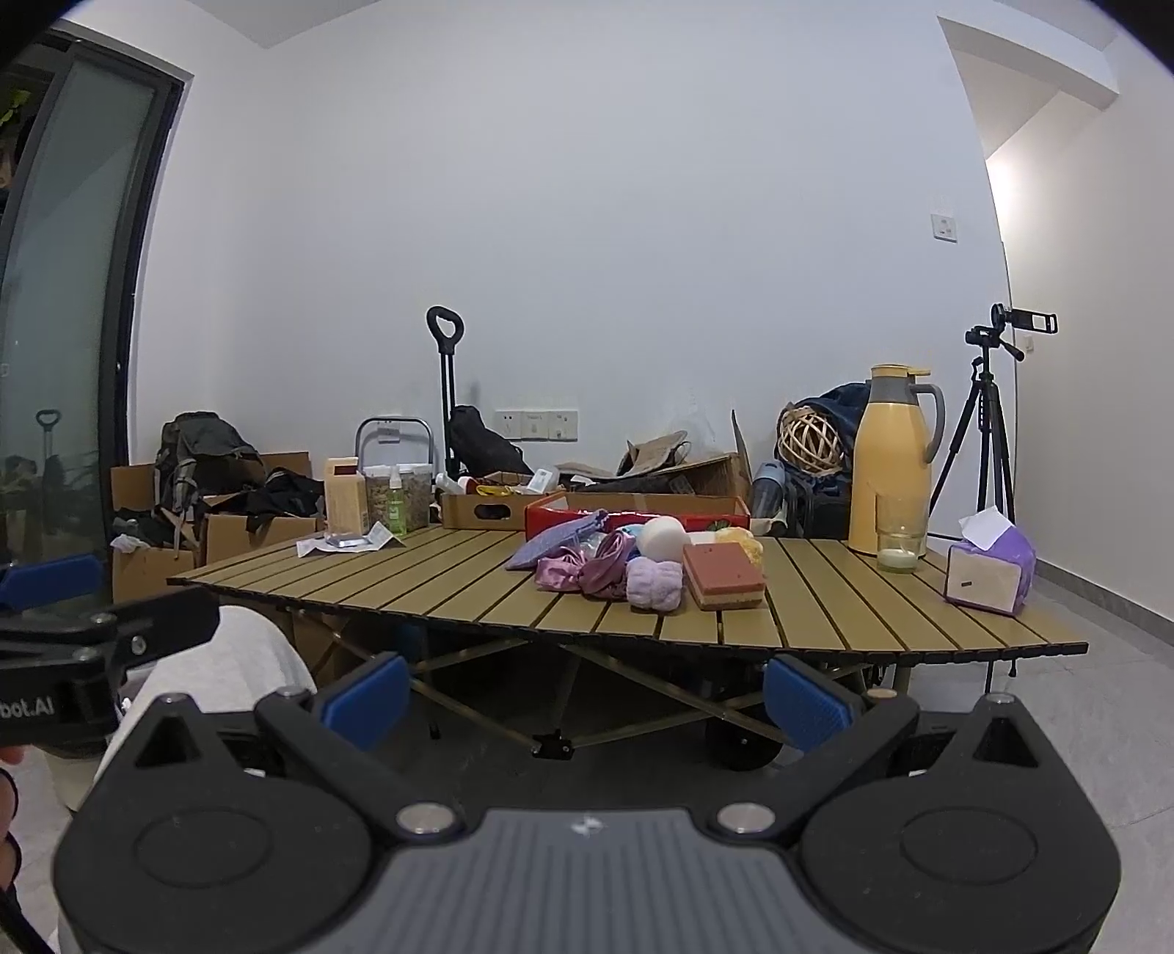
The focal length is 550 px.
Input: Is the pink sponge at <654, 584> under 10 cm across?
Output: Yes.
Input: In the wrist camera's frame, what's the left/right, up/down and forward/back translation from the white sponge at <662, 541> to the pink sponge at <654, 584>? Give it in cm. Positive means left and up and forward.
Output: +1.8, -4.1, -7.9
